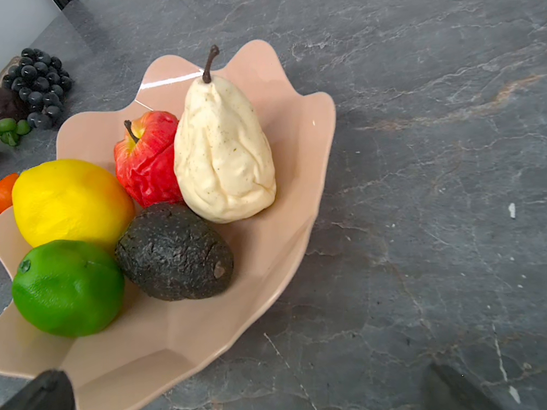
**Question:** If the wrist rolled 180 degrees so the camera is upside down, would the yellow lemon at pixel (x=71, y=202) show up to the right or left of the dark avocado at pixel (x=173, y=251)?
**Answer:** right

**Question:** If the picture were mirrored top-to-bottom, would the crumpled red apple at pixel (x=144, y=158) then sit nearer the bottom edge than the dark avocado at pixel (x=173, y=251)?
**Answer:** yes

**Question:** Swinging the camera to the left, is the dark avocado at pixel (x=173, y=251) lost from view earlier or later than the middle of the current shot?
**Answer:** later

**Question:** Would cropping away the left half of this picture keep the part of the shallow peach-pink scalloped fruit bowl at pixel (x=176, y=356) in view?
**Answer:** no

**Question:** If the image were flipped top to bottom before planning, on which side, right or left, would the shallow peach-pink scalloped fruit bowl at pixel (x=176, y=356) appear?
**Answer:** left

